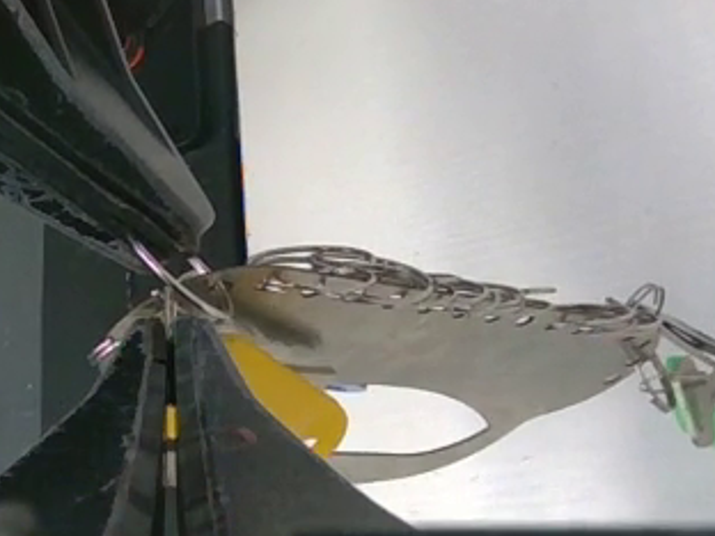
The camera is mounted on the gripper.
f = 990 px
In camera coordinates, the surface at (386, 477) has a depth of 15 inches.
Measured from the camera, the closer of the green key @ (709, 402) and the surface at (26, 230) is the green key @ (709, 402).
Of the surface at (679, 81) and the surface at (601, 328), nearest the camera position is the surface at (601, 328).
